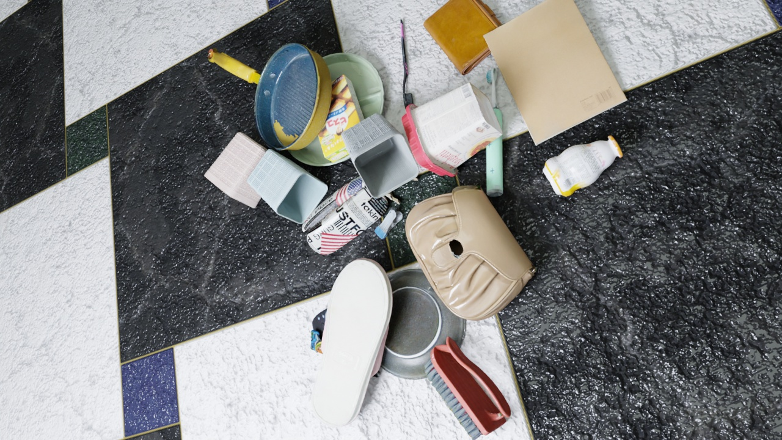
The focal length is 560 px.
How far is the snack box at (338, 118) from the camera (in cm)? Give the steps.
Opposite edges: (350, 81), (328, 161)
True size parallel to the image plane ≈ 15.2 cm
Size in the image = √((350 - 328)² + (161 - 81)²) = 83 px
Depth = focal length · true size / size in the image = 560 · 15.2 / 83 = 102.6 cm
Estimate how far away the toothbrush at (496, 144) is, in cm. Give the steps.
Opposite edges: (495, 68), (494, 197)
True size parallel to the image plane ≈ 21.2 cm
Size in the image = √((495 - 494)² + (197 - 68)²) = 129 px
Depth = focal length · true size / size in the image = 560 · 21.2 / 129 = 92.0 cm
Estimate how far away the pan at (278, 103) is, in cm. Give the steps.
Opposite edges: (209, 60), (324, 60)
True size parallel to the image plane ≈ 22.3 cm
Size in the image = 324 - 209 = 115 px
Depth = focal length · true size / size in the image = 560 · 22.3 / 115 = 108.6 cm
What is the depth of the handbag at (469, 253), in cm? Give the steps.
Opposite edges: (428, 198), (502, 309)
True size parallel to the image plane ≈ 20.4 cm
Size in the image = √((502 - 428)² + (309 - 198)²) = 133 px
Depth = focal length · true size / size in the image = 560 · 20.4 / 133 = 85.9 cm
